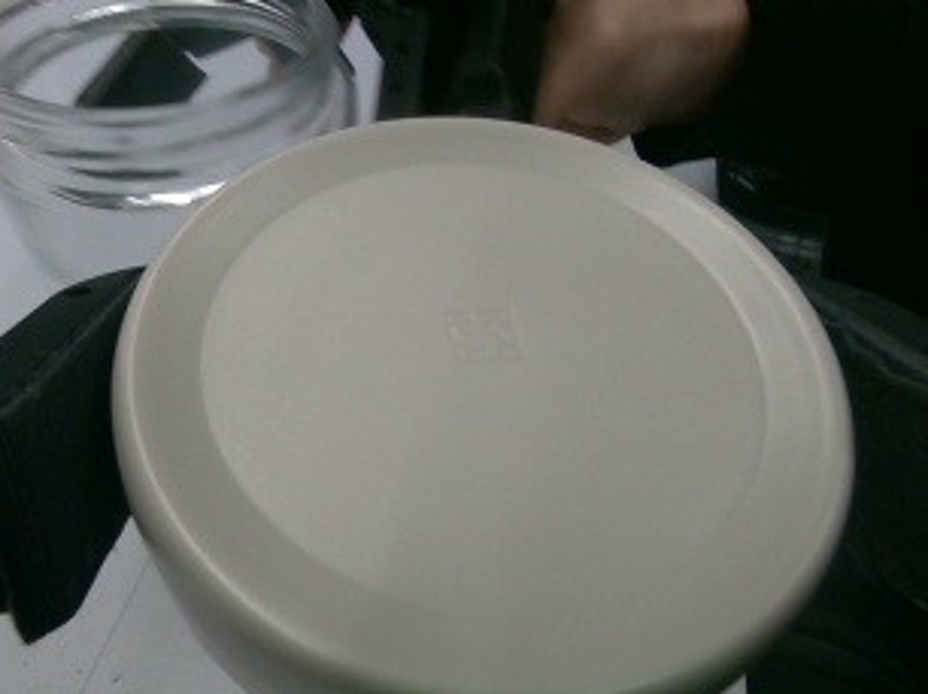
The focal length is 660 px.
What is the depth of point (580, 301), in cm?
8.2
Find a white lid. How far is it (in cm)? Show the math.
Pixel: (480, 410)
Opposite edges: (113, 422), (850, 422)
Apparent size = 850 - 113 = 737 px
Real size ≈ 8.0 cm
Distance from the camera = focal length × real size / apparent size = 660 × 8.0 / 737 = 7.2 cm
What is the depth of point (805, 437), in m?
0.07
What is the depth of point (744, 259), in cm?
8.5
